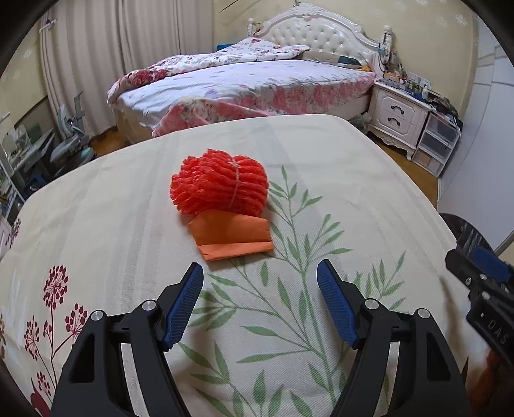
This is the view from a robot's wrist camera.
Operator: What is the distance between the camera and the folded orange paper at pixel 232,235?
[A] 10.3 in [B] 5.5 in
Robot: B
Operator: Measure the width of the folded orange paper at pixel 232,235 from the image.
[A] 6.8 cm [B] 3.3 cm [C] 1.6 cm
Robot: B
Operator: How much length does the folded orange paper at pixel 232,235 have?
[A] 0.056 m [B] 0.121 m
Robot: A
